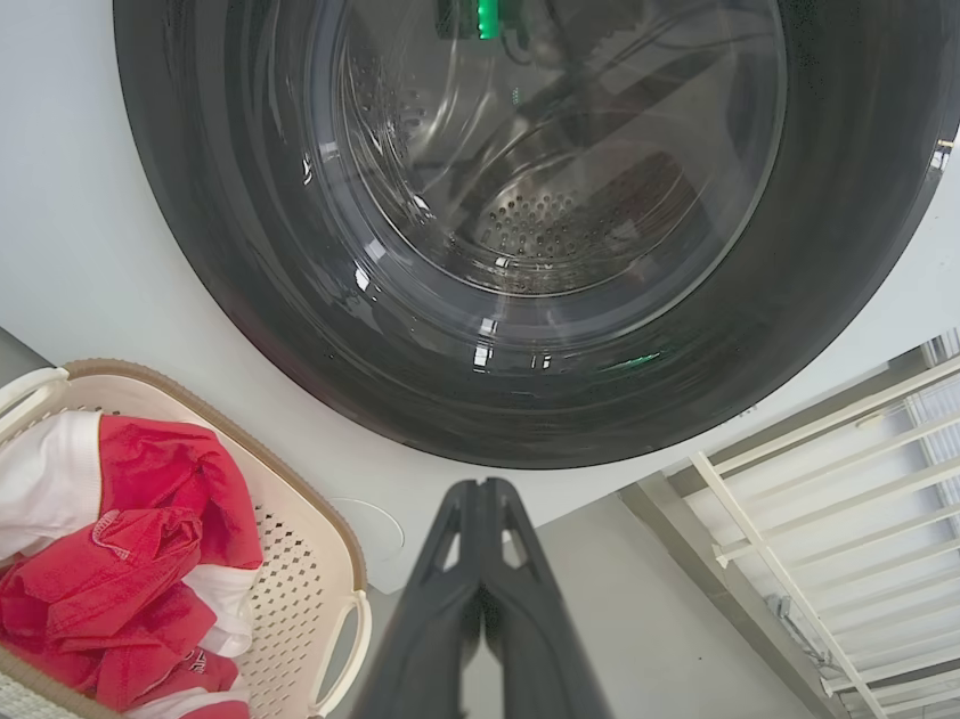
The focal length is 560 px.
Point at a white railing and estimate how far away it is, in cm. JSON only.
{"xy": [910, 514], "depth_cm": 174.2}
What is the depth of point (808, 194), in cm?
33.6
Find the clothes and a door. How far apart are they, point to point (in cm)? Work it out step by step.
Clothes: pixel (111, 561), depth: about 33.6 cm
Door: pixel (863, 284), depth: about 34.9 cm
Gap across the image: about 50.2 cm
Depth gap = 34.9 - 33.6 = 1.3 cm
Straight-line distance = sqrt(gap across the image^2 + depth gap^2) = sqrt(50.2^2 + 1.3^2) = 50.2 cm
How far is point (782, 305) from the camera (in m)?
0.370
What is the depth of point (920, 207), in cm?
32.0
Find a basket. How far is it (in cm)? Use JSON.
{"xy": [304, 546], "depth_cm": 50.4}
